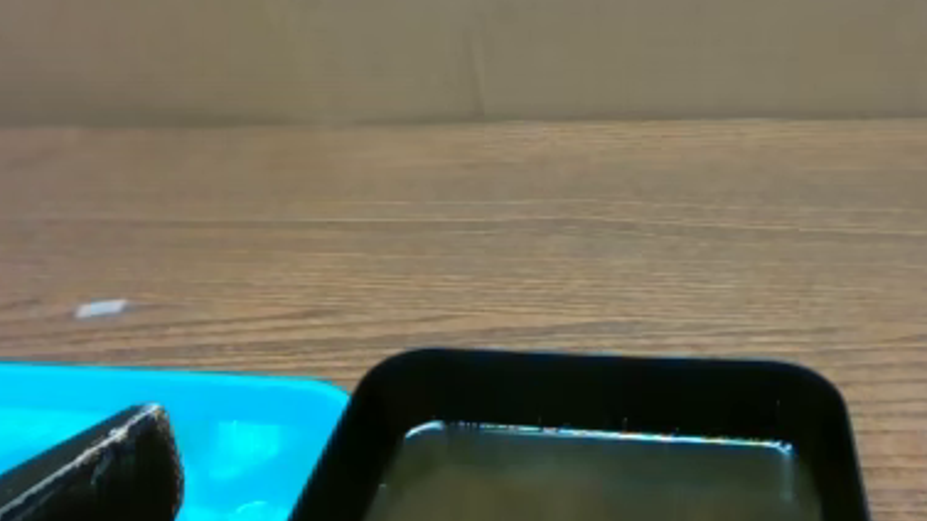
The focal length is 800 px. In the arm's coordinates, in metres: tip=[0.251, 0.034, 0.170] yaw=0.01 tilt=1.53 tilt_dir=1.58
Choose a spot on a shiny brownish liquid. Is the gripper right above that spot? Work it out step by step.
Shiny brownish liquid: at (571, 517)
Spot straight below the gripper: below the image
Offset right in the image ≈ -0.010 m
Offset up in the image ≈ 0.139 m
Image right, in the arm's axes = (cos(yaw), sin(yaw)) = (cos(0.01), sin(0.01)) = (1.000, 0.010)
Image up, in the arm's axes = (-sin(yaw), cos(yaw)) = (-0.010, 1.000)
Move = offset right × image right + offset up × image up = -0.010 × (1.000, 0.010) + 0.139 × (-0.010, 1.000) = (-0.011, 0.139) m
Goal = tip + move = (0.251, 0.034) + (-0.011, 0.139) = (0.240, 0.173) m
Distance to move = √((-0.011)² + 0.139²) = 0.139 m
Lined up (within 0.02 m)? 0.139 ≥ 0.02, so no
